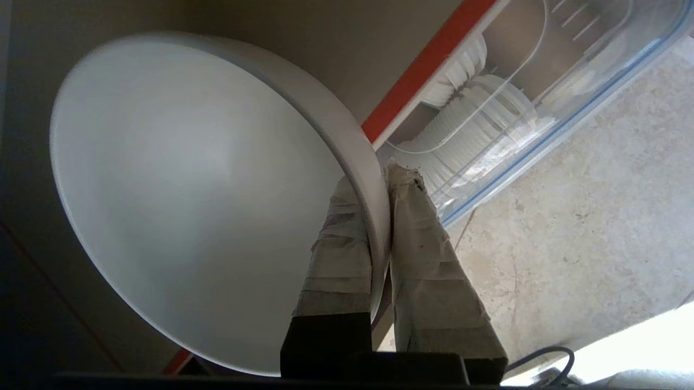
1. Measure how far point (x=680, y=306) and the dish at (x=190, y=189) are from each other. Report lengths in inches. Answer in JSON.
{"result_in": 28.8}
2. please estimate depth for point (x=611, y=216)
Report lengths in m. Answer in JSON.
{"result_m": 0.554}
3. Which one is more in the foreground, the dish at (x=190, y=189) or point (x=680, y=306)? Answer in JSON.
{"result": "dish at (x=190, y=189)"}
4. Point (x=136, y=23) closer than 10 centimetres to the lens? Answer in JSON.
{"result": false}
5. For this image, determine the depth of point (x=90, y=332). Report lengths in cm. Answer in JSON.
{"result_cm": 36.6}
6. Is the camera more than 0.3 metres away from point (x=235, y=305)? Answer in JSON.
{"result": false}
